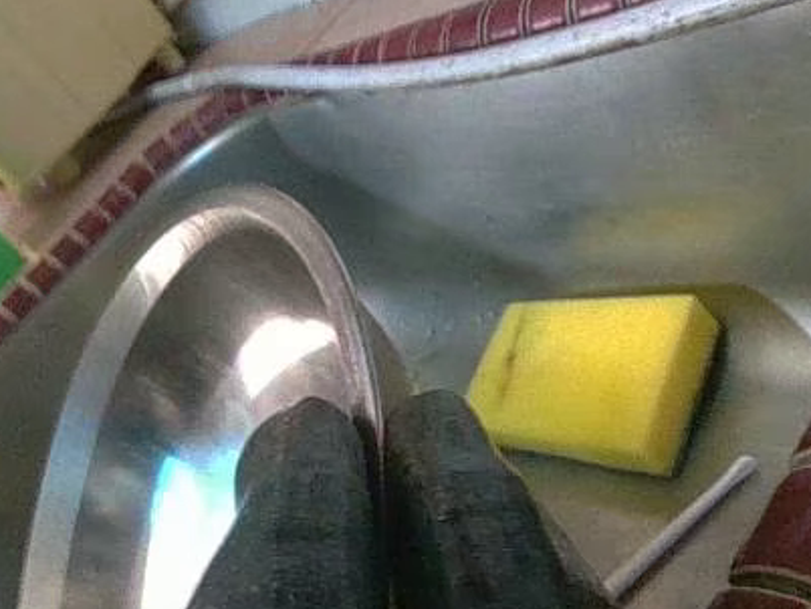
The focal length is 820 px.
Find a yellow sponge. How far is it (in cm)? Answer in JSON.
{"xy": [596, 378], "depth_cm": 30.7}
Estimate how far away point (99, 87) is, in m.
0.502
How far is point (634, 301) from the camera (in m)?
0.305
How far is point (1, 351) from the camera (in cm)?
43.2
